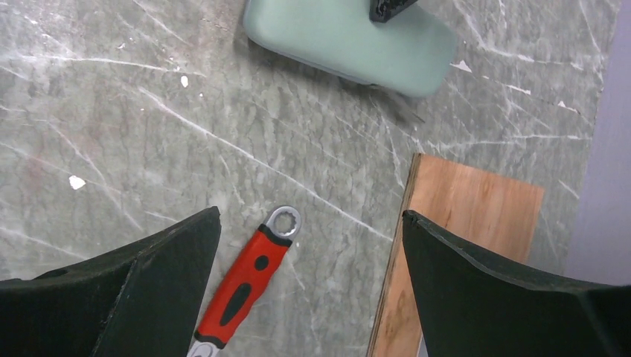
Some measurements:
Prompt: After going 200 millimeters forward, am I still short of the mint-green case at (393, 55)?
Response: No

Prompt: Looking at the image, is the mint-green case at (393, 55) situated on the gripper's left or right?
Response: Right

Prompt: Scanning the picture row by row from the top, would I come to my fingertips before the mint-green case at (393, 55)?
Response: No

